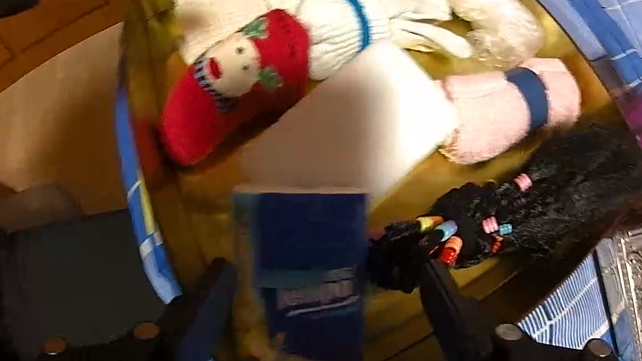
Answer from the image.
(1) Trimming the picture from its right side, which would disappear sooner: the black beaded hairpiece at (537, 207) or the blue tissue packet at (313, 273)?
Solution: The black beaded hairpiece.
(2) If the photo were rotated 90 degrees clockwise, which would be further right: the blue tissue packet at (313, 273) or the black beaded hairpiece at (537, 207)?
Solution: The black beaded hairpiece.
(3) Would it be wrong to deny that the blue tissue packet at (313, 273) is to the right of the black beaded hairpiece at (537, 207), from the camera's perspective?
Solution: No.
